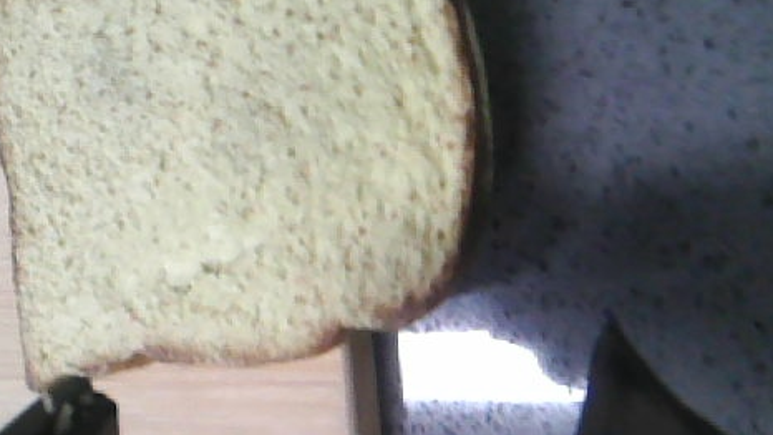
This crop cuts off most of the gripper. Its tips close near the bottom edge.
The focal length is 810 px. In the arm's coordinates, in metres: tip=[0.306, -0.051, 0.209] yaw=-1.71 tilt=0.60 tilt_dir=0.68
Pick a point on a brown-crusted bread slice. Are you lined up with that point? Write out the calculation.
Brown-crusted bread slice: pixel (234, 102)
Going straight down, the gripper lands at: (523, 344)
Gap right in the image ≈ -0.061 m
Gap up in the image ≈ 0.061 m
Image right, in the arm's axes = (cos(yaw), sin(yaw)) = (cos(-1.71), sin(-1.71)) = (-0.139, -0.990)
Image up, in the arm's axes = (-sin(yaw), cos(yaw)) = (0.990, -0.139)
Move = gap right · image right + gap up · image up = -0.061 · (-0.139, -0.990) + 0.061 · (0.990, -0.139) = (0.069, 0.052) m
Target = tip + move = (0.306, -0.051) + (0.069, 0.052) = (0.375, 0.001) m
Length of the move = √(0.069² + 0.052²) = 0.086 m
Lined up (within 0.02 m)? 0.086 ≥ 0.02, so no
